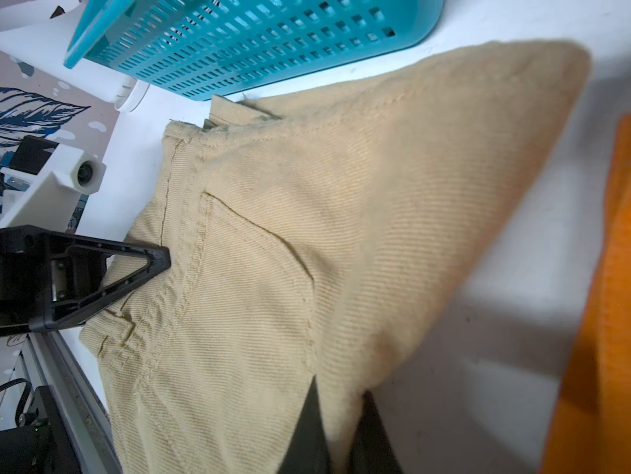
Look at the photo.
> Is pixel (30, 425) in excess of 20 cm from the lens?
yes
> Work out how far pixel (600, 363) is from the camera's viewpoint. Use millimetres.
about 69 mm
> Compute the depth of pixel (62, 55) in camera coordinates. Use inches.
about 15.5 in
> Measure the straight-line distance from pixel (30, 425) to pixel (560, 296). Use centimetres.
about 46.4 cm
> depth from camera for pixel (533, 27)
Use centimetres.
about 11.2 cm
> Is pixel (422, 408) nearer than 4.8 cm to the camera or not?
no
